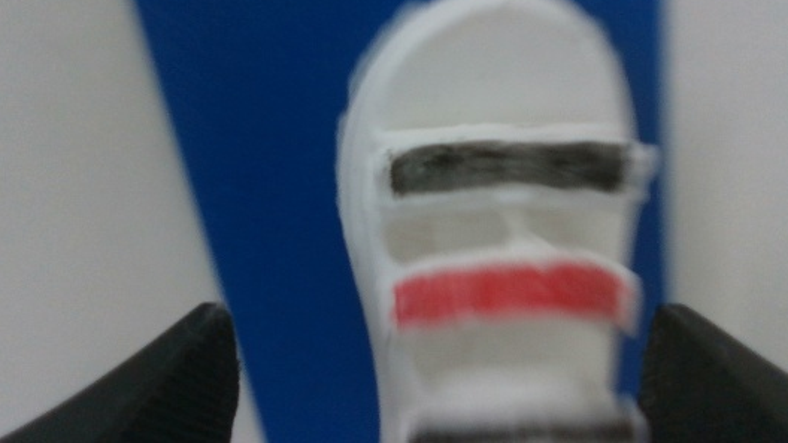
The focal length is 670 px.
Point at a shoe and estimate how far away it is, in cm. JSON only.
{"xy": [502, 206], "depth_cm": 15.0}
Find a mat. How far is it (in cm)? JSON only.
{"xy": [257, 85], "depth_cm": 15.6}
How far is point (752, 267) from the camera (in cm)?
17.6
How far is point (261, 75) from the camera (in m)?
0.155
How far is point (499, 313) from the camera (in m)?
0.138
